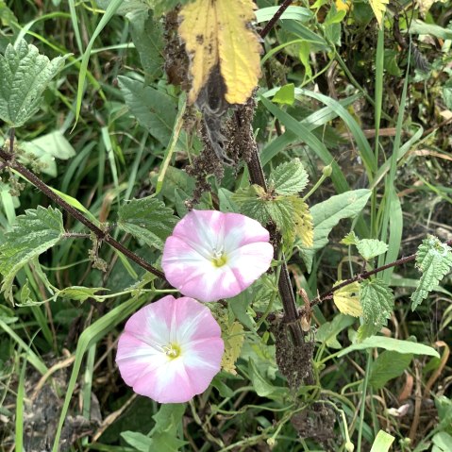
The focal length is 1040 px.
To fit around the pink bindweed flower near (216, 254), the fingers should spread 2.8 centimetres.
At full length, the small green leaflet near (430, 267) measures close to 1.9 centimetres.
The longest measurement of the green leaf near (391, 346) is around 3.8 centimetres.
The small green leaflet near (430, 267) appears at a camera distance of 27.6 centimetres.
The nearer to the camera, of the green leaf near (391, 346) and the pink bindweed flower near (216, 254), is the pink bindweed flower.
